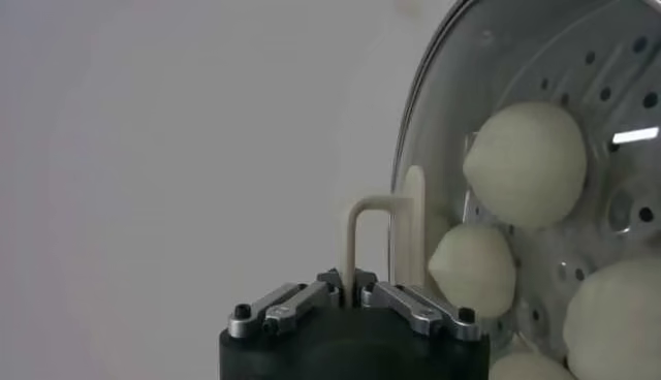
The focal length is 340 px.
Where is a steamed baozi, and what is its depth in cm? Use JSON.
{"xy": [524, 163], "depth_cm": 19.5}
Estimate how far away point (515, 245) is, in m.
0.26
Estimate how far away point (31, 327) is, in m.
0.50
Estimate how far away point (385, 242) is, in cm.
52.7
